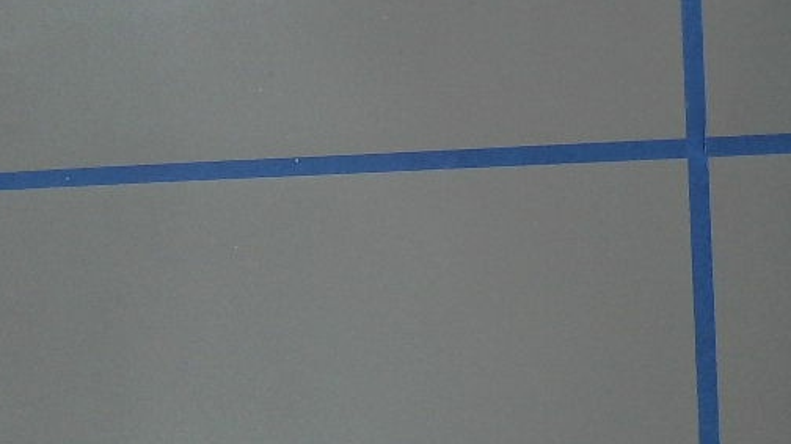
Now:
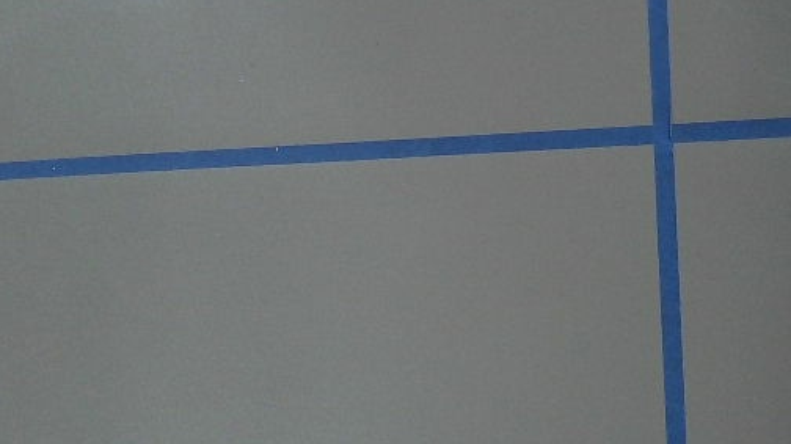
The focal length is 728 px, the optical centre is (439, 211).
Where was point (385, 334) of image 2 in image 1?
[407, 352]
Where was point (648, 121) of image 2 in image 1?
[682, 134]
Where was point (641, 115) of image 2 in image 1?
[674, 128]
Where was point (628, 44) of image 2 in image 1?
[661, 55]
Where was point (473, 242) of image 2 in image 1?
[498, 258]
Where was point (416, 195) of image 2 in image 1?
[440, 209]
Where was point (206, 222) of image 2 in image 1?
[223, 235]
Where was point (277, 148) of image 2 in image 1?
[296, 159]
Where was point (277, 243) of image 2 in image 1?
[295, 258]
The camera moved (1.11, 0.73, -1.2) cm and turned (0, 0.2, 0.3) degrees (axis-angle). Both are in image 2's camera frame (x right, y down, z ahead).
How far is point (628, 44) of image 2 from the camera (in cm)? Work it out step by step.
Same point in image 1: (661, 55)
Lens distortion: small
Without the rotation = (661, 55) rotated by (0, -0.2, -0.3) degrees = (657, 54)
Parallax in x = 657 - 628 = 29 px
Pixels from centre = 657 - 439 = 218 px
Depth = (focal length × move right - pixels from centre × move ahead) / parallax = (728 × 1.11 - 218 × (-1.2)) / 29 = (808.08 - (-261.6)) / 29 = 1069.68 / 29 = 36.9 cm
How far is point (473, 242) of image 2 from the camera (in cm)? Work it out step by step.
Same point in image 1: (498, 258)
Lens distortion: small
Without the rotation = (498, 258) rotated by (0, -0.2, -0.3) degrees = (496, 258)
Parallax in x = 496 - 473 = 23 px
Pixels from centre = 496 - 439 = 57 px
Depth = (focal length × move right - pixels from centre × move ahead) / parallax = (728 × 1.11 - 57 × (-1.2)) / 23 = (808.08 - (-68.4)) / 23 = 876.48 / 23 = 38.1 cm
